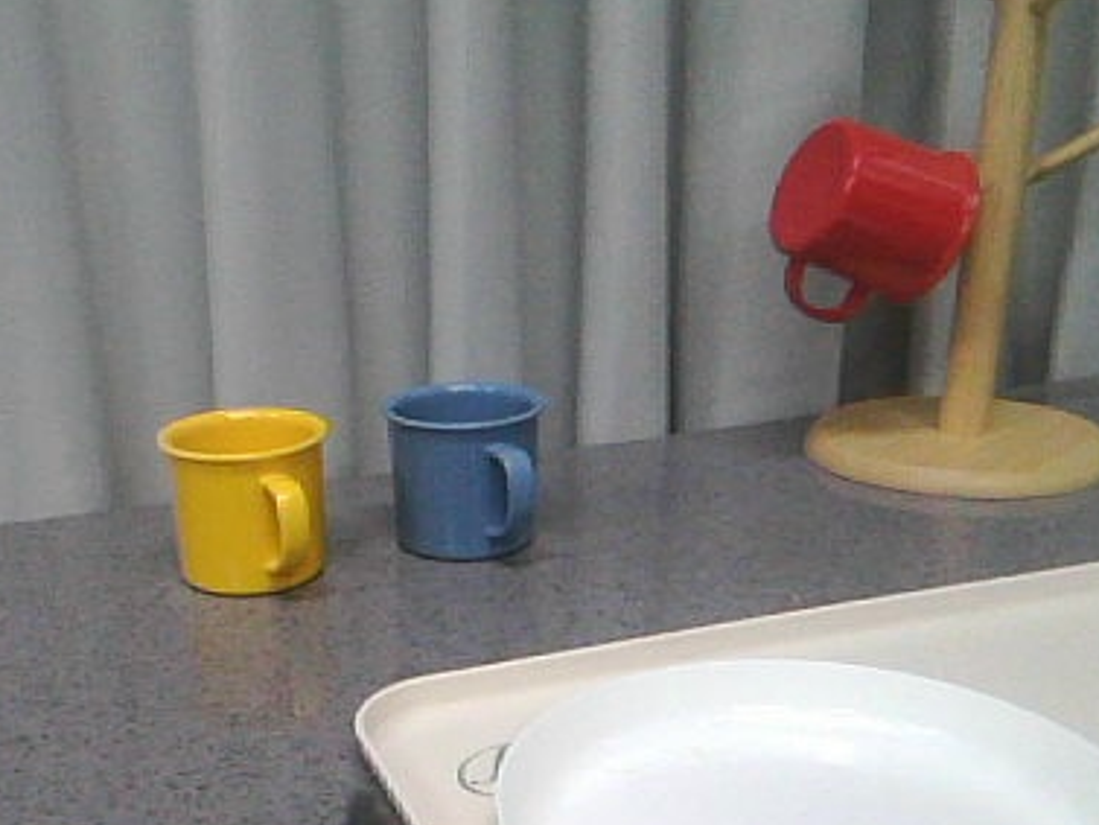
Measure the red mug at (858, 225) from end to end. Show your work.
True size: about 9.3 cm
Opposite edges: (773, 200), (957, 255)
Apparent size = sqrt((957 - 773)^2 + (255 - 200)^2) = 192 px
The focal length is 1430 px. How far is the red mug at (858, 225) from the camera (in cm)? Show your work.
Distance = focal length * true size / apparent size = 1430 * 9.3 / 192 = 69.3 cm
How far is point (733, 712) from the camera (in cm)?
49.1
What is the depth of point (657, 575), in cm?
63.6
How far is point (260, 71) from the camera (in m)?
0.707
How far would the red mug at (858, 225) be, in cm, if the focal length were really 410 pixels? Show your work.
Distance = focal length * true size / apparent size = 410 * 9.3 / 192 = 19.9 cm
